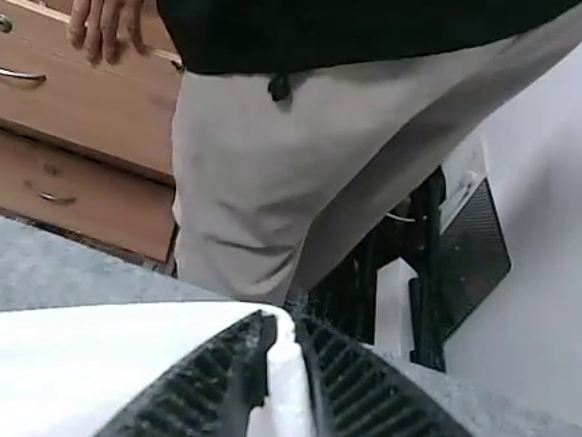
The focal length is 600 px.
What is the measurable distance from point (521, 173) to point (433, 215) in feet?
0.69

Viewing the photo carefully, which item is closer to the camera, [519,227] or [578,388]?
[578,388]

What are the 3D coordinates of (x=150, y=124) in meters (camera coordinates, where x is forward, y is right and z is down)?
(0.935, -0.211, -0.140)

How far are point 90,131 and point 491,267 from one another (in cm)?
64.1

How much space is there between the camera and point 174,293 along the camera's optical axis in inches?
14.87

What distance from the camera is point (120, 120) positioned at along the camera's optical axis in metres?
0.94

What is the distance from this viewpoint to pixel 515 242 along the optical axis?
802 mm

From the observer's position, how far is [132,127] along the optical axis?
3.100 ft

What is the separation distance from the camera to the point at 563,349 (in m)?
0.66

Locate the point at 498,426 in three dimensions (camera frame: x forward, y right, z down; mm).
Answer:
(360, 127, 127)

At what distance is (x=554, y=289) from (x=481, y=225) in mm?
209

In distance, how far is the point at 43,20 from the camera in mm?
859

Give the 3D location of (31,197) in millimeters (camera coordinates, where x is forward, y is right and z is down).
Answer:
(1116, -460, -37)

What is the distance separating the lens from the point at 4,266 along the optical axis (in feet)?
1.20

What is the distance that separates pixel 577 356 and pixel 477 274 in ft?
0.81

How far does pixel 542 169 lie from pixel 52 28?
0.69 metres

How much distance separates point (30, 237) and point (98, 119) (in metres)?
0.60

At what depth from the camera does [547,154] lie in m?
0.79

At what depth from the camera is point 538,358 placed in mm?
693
